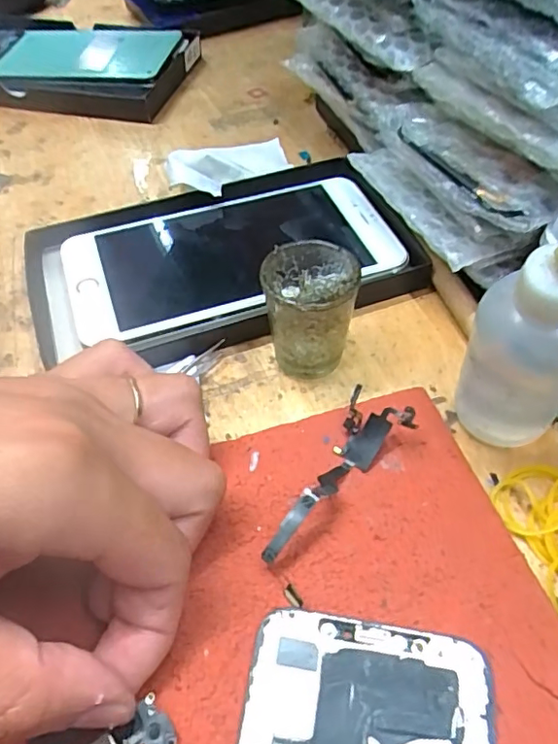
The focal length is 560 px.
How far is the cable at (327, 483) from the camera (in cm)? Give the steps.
Opposite edges: (362, 386), (263, 561)
Physical size ≈ 6.9 cm
Apparent size = √((362 - 263)² + (561 - 386)²) = 201 px
Distance from the camera = focal length · physical size / apparent size = 560 · 6.9 / 201 = 19.2 cm
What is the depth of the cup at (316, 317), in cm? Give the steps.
Opposite edges: (310, 240), (310, 378)
Physical size ≈ 5.5 cm
Apparent size = 378 - 240 = 138 px
Distance from the camera = focal length · physical size / apparent size = 560 · 5.5 / 138 = 22.3 cm
